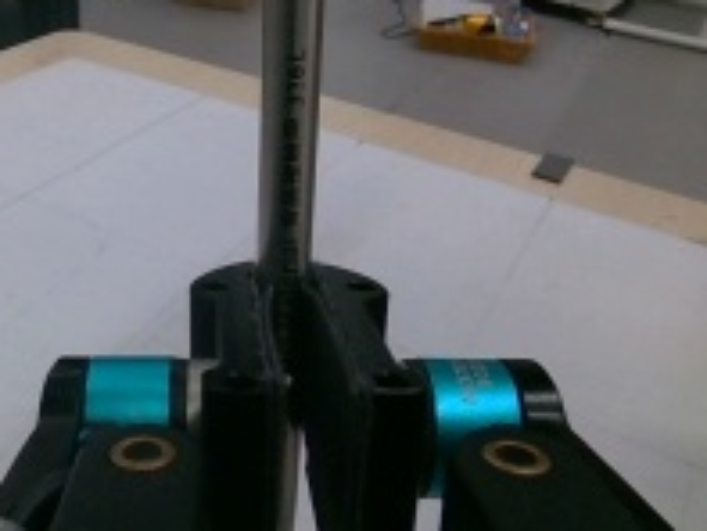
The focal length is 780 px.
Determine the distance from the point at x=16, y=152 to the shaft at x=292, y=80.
41.1 cm.
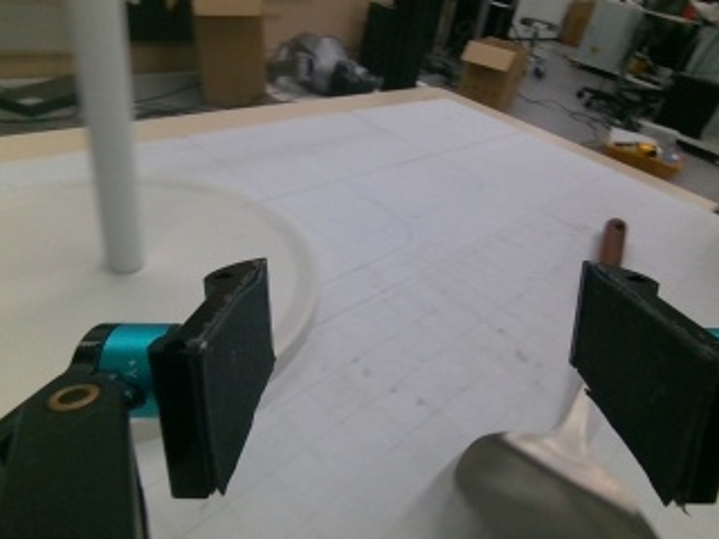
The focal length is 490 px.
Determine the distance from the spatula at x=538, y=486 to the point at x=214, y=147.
36.2 cm.
